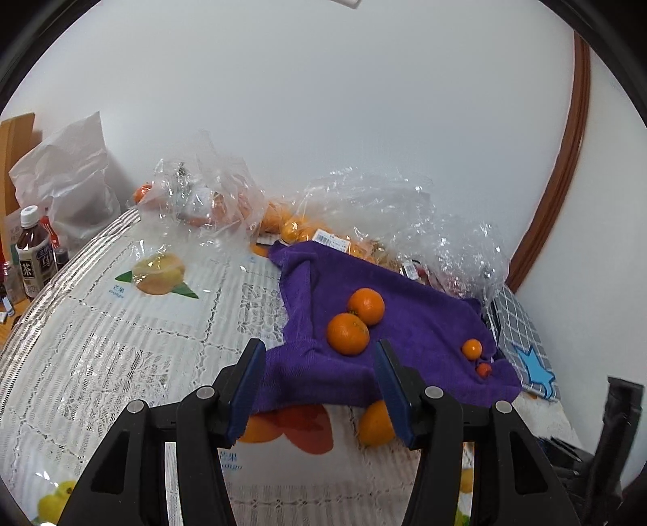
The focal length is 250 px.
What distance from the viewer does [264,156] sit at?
0.41m

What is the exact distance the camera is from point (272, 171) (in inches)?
16.63

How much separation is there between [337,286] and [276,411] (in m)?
0.20

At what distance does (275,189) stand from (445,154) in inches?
14.86

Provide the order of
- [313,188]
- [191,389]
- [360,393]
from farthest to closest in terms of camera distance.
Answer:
[313,188]
[360,393]
[191,389]

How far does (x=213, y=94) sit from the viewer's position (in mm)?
327

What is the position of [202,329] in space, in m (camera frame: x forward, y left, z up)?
(0.190, 0.098, -0.042)

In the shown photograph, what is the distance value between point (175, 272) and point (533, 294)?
2.913ft

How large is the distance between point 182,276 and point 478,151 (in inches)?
25.30

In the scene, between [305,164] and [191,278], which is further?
[305,164]

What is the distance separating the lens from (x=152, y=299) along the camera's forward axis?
0.615 feet

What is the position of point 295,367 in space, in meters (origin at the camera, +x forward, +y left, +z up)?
(0.161, 0.016, -0.059)

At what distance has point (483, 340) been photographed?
1.126 feet

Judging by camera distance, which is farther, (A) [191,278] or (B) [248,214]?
(B) [248,214]

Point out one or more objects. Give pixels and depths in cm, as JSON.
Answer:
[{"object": "small red fruit", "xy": [483, 369], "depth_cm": 27.4}, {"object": "purple towel", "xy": [409, 336], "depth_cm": 30.1}, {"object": "desk", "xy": [121, 348], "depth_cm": 13.7}]

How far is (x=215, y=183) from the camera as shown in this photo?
286 mm

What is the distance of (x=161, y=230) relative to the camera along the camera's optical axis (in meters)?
0.24

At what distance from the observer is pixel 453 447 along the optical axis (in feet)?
0.16
